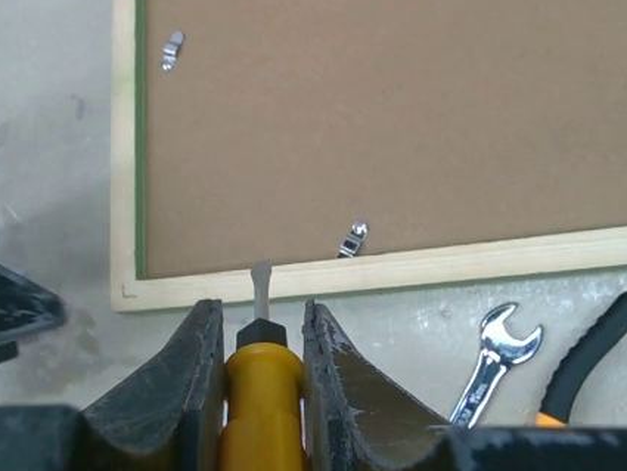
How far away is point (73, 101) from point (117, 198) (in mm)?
86

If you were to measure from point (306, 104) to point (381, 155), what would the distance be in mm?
48

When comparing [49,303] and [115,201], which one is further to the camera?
[115,201]

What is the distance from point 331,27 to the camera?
32.0 centimetres

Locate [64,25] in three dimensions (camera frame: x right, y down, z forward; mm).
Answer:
(-155, -130, 384)

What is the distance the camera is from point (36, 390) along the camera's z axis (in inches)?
13.59

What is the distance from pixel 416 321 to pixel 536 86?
0.116m

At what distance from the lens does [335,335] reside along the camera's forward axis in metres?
0.119

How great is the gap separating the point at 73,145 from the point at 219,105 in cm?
9.9

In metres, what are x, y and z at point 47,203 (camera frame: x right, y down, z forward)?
(-0.155, -0.019, 0.364)

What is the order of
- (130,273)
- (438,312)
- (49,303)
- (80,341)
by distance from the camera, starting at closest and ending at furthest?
(49,303) < (438,312) < (130,273) < (80,341)

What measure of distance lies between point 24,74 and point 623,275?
349 mm

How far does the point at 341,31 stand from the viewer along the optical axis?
318 millimetres

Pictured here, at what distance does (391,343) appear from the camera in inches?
11.60

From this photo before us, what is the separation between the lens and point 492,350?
0.280 meters

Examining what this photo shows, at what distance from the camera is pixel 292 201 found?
309 millimetres

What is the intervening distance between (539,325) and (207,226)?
16.0 cm

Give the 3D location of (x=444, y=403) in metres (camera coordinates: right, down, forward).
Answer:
(0.056, 0.072, 0.284)

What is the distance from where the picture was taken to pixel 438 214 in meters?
0.287

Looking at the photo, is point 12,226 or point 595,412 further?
point 12,226

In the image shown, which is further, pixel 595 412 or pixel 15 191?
pixel 15 191

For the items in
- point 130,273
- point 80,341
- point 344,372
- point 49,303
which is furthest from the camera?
point 80,341

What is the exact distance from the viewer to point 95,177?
357 mm
